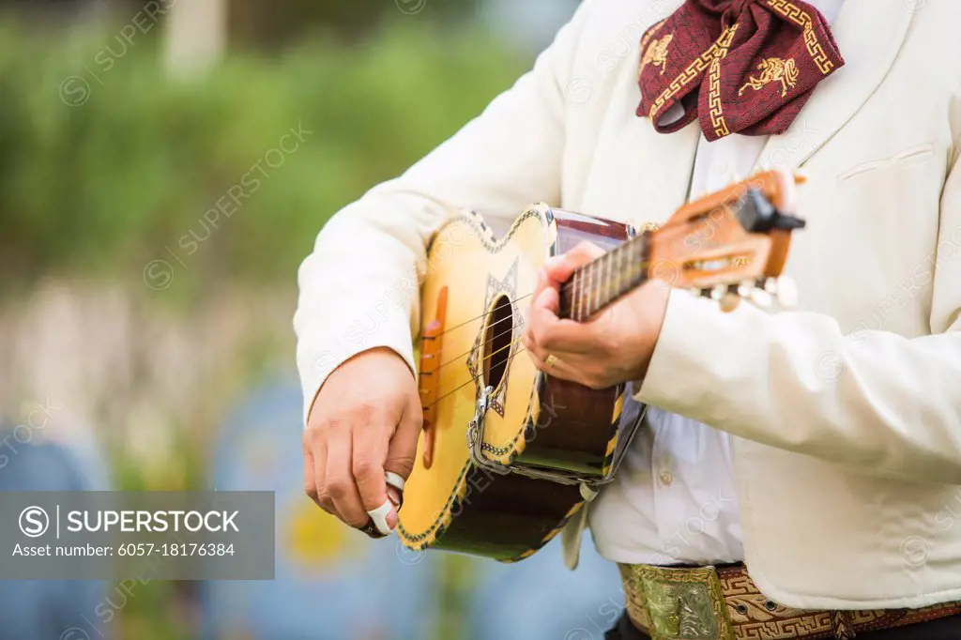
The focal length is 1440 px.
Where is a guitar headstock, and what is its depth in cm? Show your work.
Location: (732, 242)
Edges: (651, 277), (794, 209)
Size in the image = √((794 − 651)² + (277 − 209)²) = 158 px
Real size ≈ 12.6 cm
Distance from the camera = focal length × real size ÷ size in the image = 1440 × 12.6 ÷ 158 = 114.8 cm
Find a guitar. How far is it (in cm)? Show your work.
Location: (535, 416)
Edges: (397, 528), (771, 171)
Size in the image = √((771 − 397)² + (528 − 171)²) = 517 px
Real size ≈ 56.1 cm
Distance from the camera = focal length × real size ÷ size in the image = 1440 × 56.1 ÷ 517 = 156.3 cm
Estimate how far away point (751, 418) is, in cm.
132.3
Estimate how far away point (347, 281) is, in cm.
170.6
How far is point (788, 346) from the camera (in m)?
1.315
